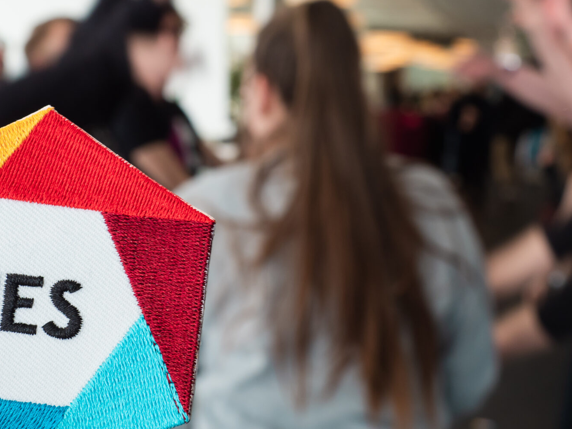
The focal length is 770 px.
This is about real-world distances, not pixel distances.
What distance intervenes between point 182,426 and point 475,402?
549 millimetres

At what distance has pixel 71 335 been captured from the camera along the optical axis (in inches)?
11.4

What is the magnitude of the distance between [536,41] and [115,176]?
1.72m

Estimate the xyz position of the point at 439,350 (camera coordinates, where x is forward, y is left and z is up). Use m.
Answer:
(1.34, -0.26, -0.23)

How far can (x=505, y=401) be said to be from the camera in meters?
4.28

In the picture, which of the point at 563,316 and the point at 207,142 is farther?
the point at 207,142

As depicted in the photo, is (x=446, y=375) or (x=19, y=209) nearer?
(x=19, y=209)

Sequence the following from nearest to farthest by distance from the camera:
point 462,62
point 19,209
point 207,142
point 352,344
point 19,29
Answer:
point 19,209
point 352,344
point 462,62
point 207,142
point 19,29

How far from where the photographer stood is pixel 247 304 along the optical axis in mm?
1188

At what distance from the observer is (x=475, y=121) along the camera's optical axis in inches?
425

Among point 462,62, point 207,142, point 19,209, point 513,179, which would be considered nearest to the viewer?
point 19,209

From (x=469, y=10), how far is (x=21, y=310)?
19.3 meters

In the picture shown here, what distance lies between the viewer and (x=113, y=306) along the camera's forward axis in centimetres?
29

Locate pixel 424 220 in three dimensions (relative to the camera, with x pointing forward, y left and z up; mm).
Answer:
(1267, -228, -10)

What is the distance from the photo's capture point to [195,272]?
286mm

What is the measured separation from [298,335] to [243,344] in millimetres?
92

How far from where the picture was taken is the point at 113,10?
123 cm

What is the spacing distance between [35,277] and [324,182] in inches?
35.0

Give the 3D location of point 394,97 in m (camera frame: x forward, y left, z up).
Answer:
(12.76, -1.82, 1.95)

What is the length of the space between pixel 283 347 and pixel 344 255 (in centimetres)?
17

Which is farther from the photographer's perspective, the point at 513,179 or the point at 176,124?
the point at 513,179

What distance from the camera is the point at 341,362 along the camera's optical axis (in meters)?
1.18

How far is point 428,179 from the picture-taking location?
1297 mm
